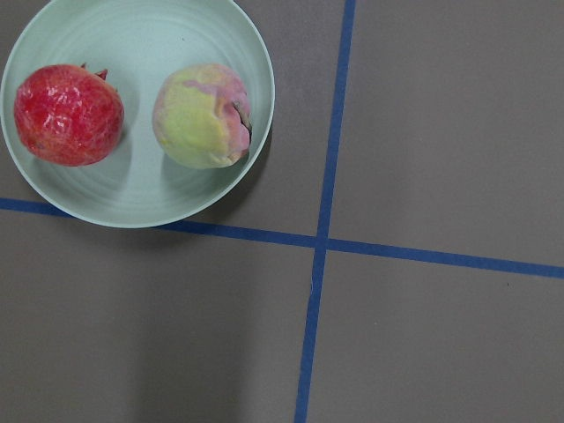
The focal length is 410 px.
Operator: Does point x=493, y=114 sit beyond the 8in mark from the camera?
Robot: yes
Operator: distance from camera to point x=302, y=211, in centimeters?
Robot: 35.9cm
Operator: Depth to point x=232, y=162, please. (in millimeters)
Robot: 327mm
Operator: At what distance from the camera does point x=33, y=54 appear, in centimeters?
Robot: 35.1cm
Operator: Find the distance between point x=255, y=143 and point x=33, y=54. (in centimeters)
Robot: 20.8cm
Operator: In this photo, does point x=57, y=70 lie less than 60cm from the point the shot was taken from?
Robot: yes
